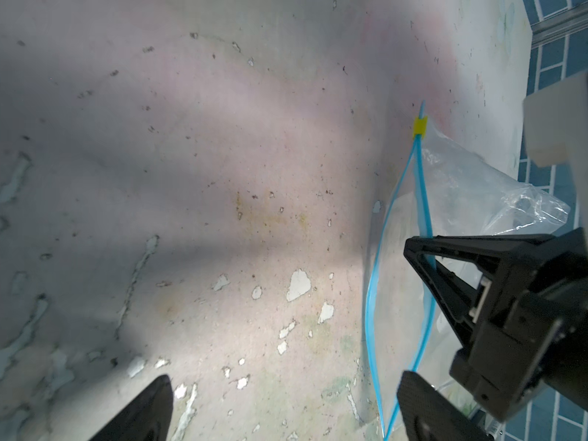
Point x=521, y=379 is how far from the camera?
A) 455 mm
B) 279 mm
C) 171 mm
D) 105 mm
D
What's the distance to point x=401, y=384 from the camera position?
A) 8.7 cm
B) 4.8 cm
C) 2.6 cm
A
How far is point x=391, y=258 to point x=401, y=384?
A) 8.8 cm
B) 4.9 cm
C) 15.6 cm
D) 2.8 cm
C
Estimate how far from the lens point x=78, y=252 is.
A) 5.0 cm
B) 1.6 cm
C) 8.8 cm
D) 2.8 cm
C
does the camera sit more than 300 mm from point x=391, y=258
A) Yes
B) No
B
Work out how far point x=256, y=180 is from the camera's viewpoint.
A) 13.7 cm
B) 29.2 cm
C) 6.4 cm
A
